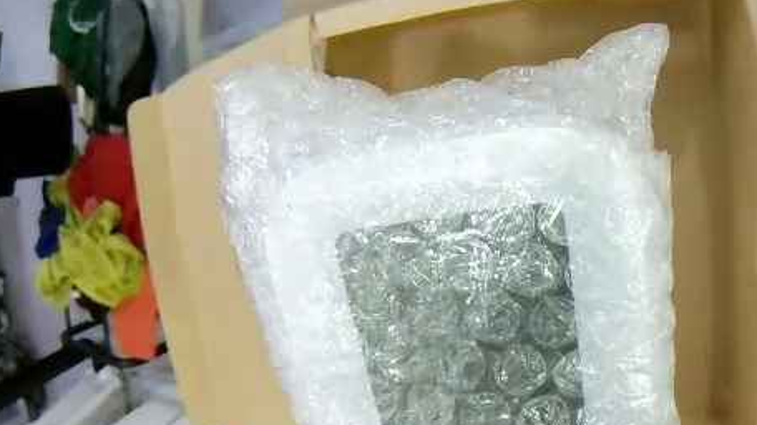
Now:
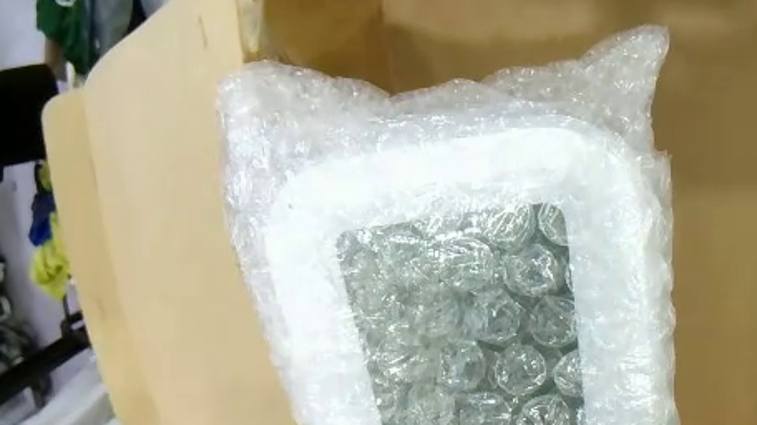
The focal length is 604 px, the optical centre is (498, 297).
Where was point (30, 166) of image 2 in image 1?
[38, 182]
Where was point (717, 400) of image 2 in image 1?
hidden
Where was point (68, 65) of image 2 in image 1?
[79, 88]
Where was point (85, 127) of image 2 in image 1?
[163, 124]
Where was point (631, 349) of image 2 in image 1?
moved
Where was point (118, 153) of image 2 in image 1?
[200, 141]
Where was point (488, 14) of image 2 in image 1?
[459, 55]
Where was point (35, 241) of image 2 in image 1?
[41, 254]
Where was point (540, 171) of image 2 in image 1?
moved
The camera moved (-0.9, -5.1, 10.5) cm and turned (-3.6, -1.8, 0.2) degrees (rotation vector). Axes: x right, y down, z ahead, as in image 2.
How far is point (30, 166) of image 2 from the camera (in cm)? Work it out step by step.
Match in image 1: (38, 182)
Lens distortion: too large to triangulate
Depth ≈ 144.9 cm
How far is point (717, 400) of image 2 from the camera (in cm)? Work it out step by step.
Match in image 1: hidden, so can't triangulate
Depth ≈ 22.8 cm
